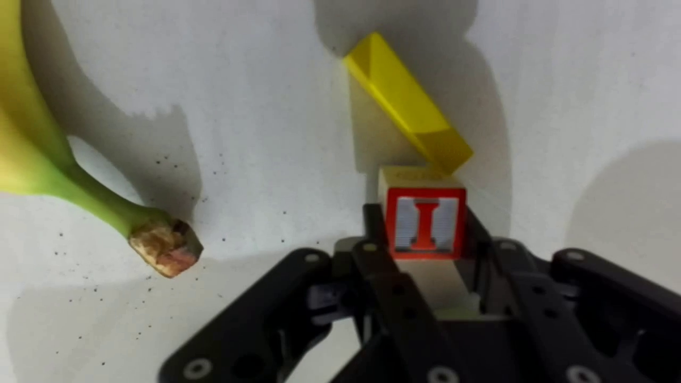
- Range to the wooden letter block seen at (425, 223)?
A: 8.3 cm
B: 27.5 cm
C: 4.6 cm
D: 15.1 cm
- D: 15.1 cm
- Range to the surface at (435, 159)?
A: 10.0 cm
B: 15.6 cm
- B: 15.6 cm
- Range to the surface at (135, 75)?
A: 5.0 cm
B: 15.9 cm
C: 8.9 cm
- B: 15.9 cm
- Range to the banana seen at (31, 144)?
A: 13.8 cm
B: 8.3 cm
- A: 13.8 cm
